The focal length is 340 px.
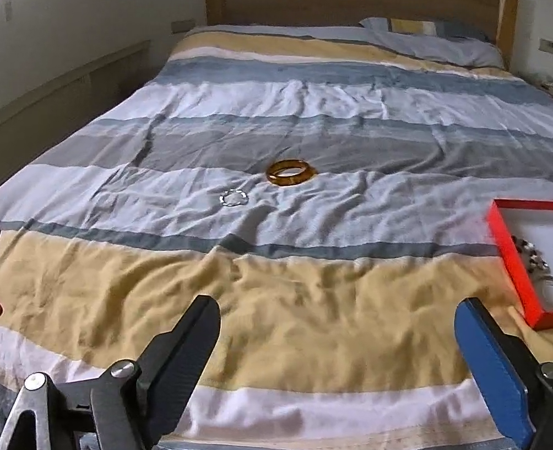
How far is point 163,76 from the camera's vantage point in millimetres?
1192

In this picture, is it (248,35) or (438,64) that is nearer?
(438,64)

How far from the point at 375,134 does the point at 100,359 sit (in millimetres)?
628

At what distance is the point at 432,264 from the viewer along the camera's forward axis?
1.200 feet

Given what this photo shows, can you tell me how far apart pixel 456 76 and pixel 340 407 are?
134.0 cm

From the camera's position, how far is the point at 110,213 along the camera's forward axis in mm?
488

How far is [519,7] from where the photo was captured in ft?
4.377

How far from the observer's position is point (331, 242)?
42.2 cm

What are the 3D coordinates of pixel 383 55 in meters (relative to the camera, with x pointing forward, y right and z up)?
(1.330, 0.454, 0.760)

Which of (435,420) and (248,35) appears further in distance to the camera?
(248,35)

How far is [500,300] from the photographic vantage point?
313mm

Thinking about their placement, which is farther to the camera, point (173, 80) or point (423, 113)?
point (173, 80)

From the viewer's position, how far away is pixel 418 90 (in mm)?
956

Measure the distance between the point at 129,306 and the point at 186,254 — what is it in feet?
0.325

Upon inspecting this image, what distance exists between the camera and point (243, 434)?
242 millimetres

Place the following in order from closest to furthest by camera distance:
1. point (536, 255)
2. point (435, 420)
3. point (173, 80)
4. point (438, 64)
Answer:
1. point (435, 420)
2. point (536, 255)
3. point (173, 80)
4. point (438, 64)

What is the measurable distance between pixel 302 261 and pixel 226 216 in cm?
12.9

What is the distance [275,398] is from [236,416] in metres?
0.037

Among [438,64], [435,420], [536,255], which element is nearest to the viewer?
[435,420]

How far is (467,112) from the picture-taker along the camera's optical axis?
30.90 inches

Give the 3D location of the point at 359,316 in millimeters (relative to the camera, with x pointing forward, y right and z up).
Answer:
(322, 80, -91)

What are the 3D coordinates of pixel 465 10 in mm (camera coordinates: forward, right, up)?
(1410, 1014, 1219)

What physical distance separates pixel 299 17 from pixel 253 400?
1.902 metres
